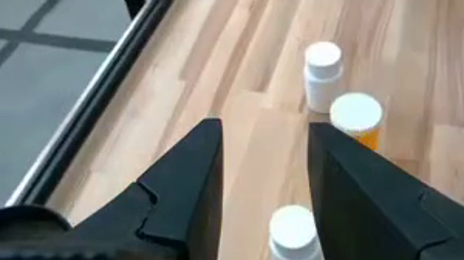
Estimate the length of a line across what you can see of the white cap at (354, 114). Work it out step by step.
Actual size ~ 4.6 cm
Edges: (330, 114), (382, 114)
Size in pixels = 382 - 330 = 52 px
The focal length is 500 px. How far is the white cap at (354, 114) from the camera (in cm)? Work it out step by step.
Distance = focal length * actual size / size in pixels = 500 * 4.6 / 52 = 44.2 cm
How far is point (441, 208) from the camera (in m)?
0.07
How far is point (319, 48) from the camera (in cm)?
50.9
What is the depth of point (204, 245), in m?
0.08
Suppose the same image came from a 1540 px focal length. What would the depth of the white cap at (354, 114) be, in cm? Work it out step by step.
Distance = focal length * actual size / size in pixels = 1540 * 4.6 / 52 = 136.2 cm
